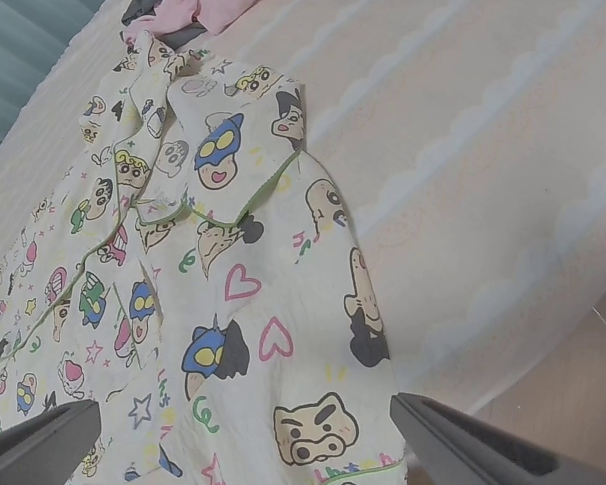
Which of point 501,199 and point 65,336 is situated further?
point 65,336

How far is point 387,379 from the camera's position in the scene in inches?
6.12

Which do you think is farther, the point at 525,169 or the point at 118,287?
the point at 118,287

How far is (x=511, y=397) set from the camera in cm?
14.4

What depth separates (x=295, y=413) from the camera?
159 mm

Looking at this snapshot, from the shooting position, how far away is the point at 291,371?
0.164 meters

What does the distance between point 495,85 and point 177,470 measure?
29.7 cm

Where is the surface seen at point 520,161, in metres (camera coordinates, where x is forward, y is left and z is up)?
(0.159, -0.117, 0.042)

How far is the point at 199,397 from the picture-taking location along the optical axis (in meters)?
0.174

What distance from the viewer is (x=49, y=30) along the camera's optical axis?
3.239 ft

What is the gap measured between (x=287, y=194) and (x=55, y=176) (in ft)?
1.554

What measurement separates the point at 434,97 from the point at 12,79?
68.50 inches

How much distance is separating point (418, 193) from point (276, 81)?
0.148 metres

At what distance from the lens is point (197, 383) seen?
0.178 metres

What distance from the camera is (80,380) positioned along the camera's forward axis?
0.241 meters

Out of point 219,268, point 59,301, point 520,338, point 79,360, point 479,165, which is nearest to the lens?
point 520,338

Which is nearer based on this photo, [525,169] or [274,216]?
[525,169]

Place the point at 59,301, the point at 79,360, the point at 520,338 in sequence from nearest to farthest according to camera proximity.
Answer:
1. the point at 520,338
2. the point at 79,360
3. the point at 59,301

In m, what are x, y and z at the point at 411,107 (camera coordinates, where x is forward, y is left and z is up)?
(0.197, -0.071, 0.084)

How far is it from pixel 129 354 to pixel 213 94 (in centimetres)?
23.9

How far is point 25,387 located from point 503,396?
459mm

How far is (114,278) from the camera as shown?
260mm

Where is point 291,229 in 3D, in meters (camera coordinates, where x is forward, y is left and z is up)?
(0.190, 0.006, 0.007)
